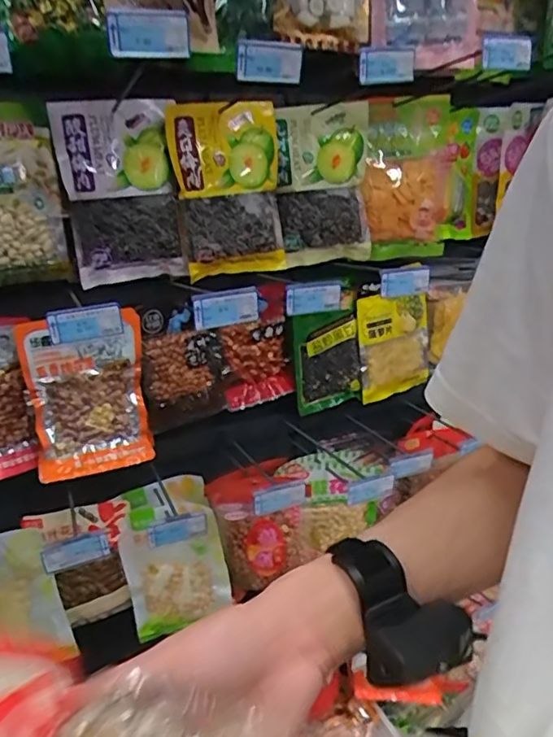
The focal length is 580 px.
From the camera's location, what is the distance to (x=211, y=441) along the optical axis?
3.827 ft

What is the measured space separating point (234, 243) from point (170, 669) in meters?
0.76

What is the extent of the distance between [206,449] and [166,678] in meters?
0.87

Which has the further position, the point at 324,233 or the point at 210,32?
the point at 324,233

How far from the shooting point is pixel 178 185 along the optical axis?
3.058 ft

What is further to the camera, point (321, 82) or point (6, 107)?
point (321, 82)

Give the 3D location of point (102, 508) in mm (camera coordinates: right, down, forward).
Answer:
(-290, 234, 970)

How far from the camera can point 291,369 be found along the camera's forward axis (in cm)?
113.9

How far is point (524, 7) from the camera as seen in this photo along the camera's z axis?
110.7 cm

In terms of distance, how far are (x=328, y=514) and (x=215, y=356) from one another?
0.36 m

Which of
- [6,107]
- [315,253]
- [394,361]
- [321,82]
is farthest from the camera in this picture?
[394,361]

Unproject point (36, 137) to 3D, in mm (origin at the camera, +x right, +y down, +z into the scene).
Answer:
(-341, -327, 824)

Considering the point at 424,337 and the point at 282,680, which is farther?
the point at 424,337

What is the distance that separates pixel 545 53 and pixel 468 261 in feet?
1.33

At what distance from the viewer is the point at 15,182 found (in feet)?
2.62

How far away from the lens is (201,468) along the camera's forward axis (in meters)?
1.17

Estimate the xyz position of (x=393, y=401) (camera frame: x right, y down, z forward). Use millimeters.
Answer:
(269, 76, 1341)

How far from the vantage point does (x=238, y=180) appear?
950 mm

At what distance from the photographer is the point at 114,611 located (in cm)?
100.5

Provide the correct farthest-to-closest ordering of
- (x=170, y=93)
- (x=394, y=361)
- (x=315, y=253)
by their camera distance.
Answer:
(x=394, y=361)
(x=315, y=253)
(x=170, y=93)

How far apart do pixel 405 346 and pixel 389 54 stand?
589mm

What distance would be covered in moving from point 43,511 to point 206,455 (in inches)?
13.03

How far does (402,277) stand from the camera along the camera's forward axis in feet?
2.88
